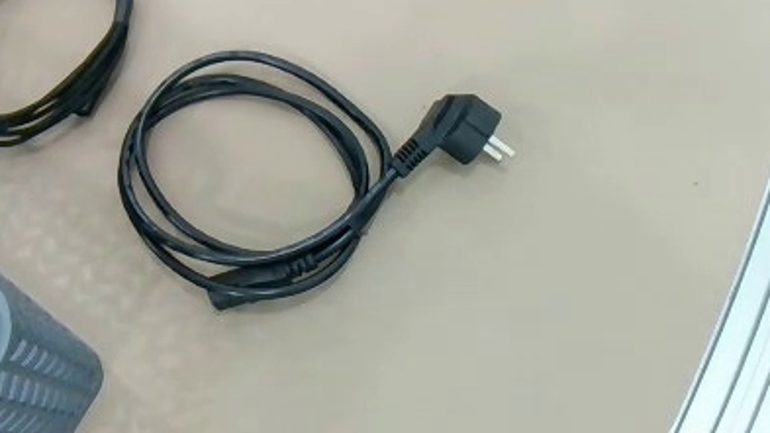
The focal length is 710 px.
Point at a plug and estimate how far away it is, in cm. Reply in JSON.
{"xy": [459, 124], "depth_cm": 38.9}
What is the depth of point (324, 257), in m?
0.389
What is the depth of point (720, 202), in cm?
40.9
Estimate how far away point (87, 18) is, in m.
0.449
